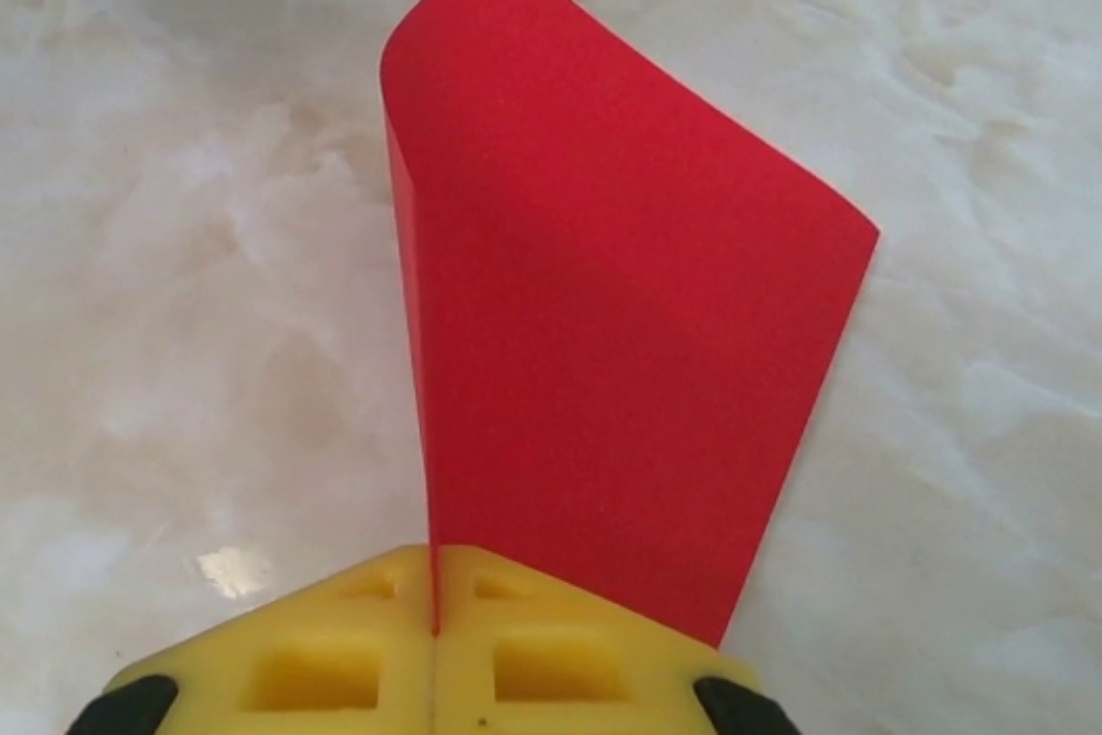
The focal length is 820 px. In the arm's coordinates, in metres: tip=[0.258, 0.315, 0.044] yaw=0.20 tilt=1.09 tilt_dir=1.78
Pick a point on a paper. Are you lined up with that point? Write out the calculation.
Paper: pixel (604, 333)
Where the gripper would land if it went straight down: (449, 656)
Gap right in the image ≈ 0.030 m
Gap up in the image ≈ 0.055 m
Image right, in the arm's axes = (cos(yaw), sin(yaw)) = (cos(0.20), sin(0.20)) = (0.980, 0.199)
Image up, in the arm's axes = (-sin(yaw), cos(yaw)) = (-0.199, 0.980)
Move = gap right × image right + gap up × image up = 0.030 × (0.980, 0.199) + 0.055 × (-0.199, 0.980) = (0.018, 0.060) m
New position = tip + move = (0.258, 0.315) + (0.018, 0.060) = (0.276, 0.375) m
Distance to move = √(0.018² + 0.060²) = 0.063 m
Lined up (within 0.02 m)? 0.063 ≥ 0.02, so no
